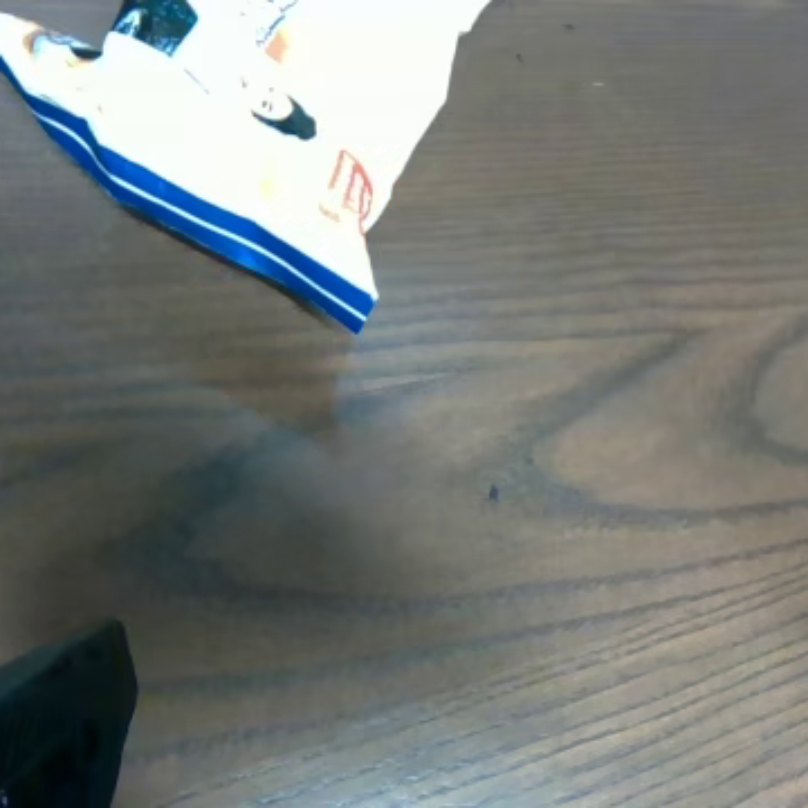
in-plane offset from the gripper's centerline to the snack bag at (243, 111) (m; positive means left and up)	(0.060, 0.058)
the snack bag at (243, 111) along-axis offset from the gripper tips (m)	0.131
